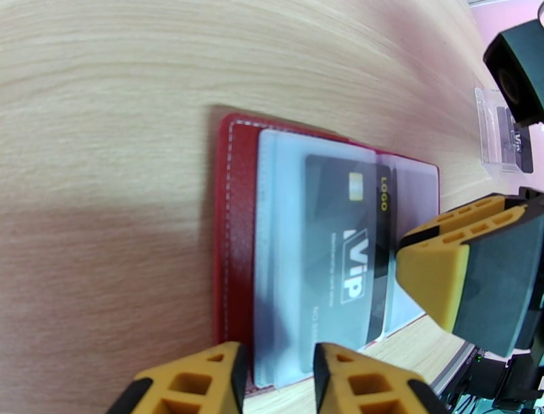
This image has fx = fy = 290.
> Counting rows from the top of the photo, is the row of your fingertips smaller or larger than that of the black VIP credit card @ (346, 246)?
Larger.
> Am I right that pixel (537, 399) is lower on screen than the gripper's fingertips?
Yep.
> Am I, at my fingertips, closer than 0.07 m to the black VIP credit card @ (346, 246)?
Yep.
